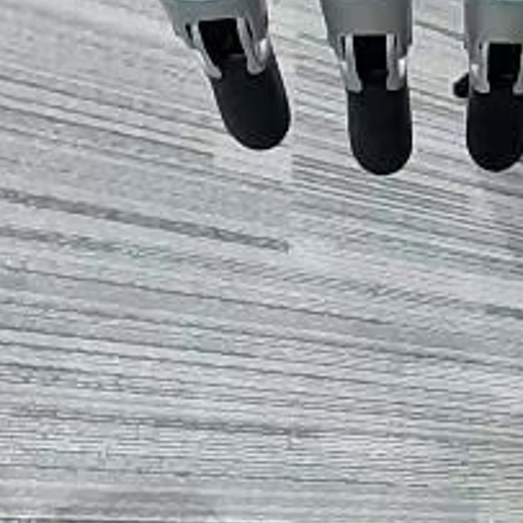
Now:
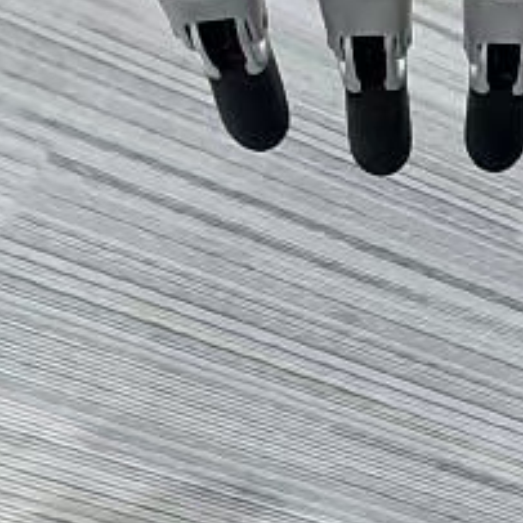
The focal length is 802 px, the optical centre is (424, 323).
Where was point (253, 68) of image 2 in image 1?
on the gripper
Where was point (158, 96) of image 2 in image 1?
out of view
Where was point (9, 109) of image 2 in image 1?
out of view
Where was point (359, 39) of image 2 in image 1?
on the gripper
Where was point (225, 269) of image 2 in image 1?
out of view
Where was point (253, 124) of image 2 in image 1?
on the gripper
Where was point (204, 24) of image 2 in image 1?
on the gripper
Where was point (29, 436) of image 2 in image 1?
out of view
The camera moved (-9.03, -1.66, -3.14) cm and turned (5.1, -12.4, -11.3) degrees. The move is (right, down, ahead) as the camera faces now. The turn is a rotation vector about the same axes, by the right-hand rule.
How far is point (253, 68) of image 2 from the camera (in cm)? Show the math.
Same point in image 1: it moves with the camera, so can't triangulate
Estimated depth ≈ 15.9 cm
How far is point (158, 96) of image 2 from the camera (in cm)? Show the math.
Same point in image 1: out of view, so can't triangulate
Estimated depth ≈ 65.4 cm
